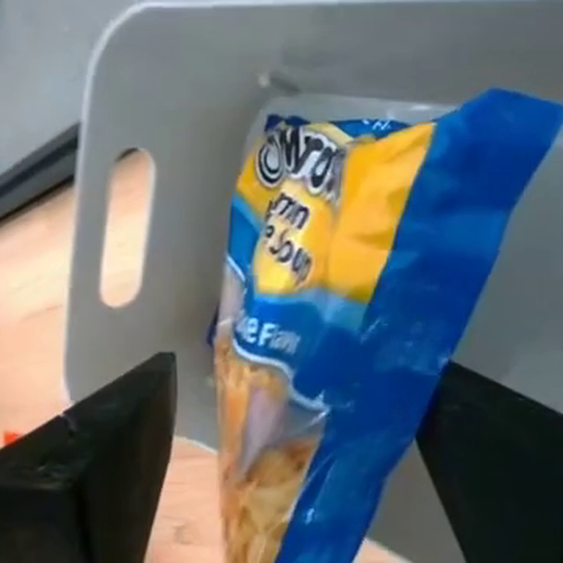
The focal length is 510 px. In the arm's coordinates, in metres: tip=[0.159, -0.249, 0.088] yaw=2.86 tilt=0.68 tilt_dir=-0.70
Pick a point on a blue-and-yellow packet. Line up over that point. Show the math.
Blue-and-yellow packet: pixel (347, 315)
Where the gripper would land: (288, 370)
Gap right in the picture ~ 0.022 m
Gap up in the picture ~ 0.017 m
Picture right, in the arm's axes = (cos(yaw), sin(yaw)) = (cos(2.86), sin(2.86)) = (-0.961, 0.278)
Picture up, in the arm's axes = (-sin(yaw), cos(yaw)) = (-0.278, -0.961)
Move = gap right * picture right + gap up * picture up = 0.022 * (-0.961, 0.278) + 0.017 * (-0.278, -0.961) = (-0.026, -0.010) m
Goal = tip + move = (0.159, -0.249) + (-0.026, -0.010) = (0.133, -0.259) m
Distance to move = sqrt((-0.026)**2 + (-0.010)**2) = 0.028 m
Already lined up (within 0.02 m)? 0.028 >= 0.02, so no
